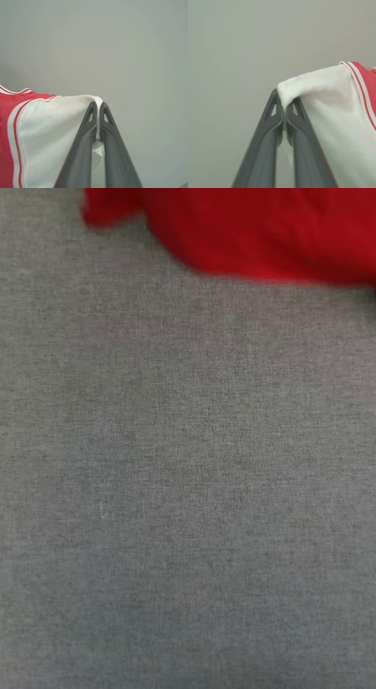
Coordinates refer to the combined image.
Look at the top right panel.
Where along the depth axis is the surface at [195, 75], counting from the camera in inches? Reply in plain English. -> The distance from the camera to the surface at [195, 75] comes out to 13.9 inches.
Where along the depth axis is the surface at [218, 8], counting from the camera in inches? Reply in plain English. -> The distance from the camera to the surface at [218, 8] comes out to 12.4 inches.
Where along the depth axis is the surface at [194, 103], counting from the camera in inches? Reply in plain English. -> The distance from the camera to the surface at [194, 103] comes out to 14.5 inches.
Where along the depth axis is the surface at [324, 16], counting from the camera in inches? Reply in plain English. -> The distance from the camera to the surface at [324, 16] comes out to 14.3 inches.
Where along the depth axis is the surface at [200, 79], counting from the camera in inches? Reply in plain English. -> The distance from the camera to the surface at [200, 79] comes out to 14.0 inches.
